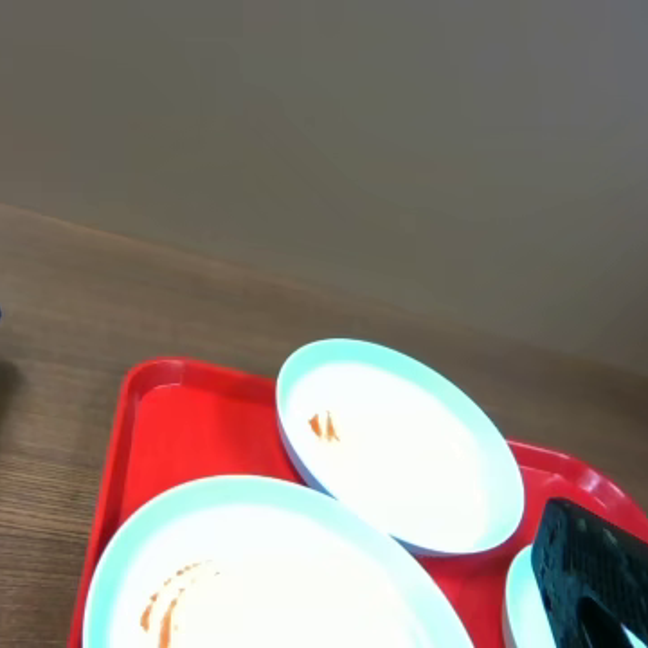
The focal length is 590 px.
Give a pixel on the back plate, and its distance along the optical axis in cm. Not visible? Then just say "not visible". column 396, row 441, 44 cm
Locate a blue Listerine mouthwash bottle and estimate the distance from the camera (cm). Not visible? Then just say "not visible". not visible
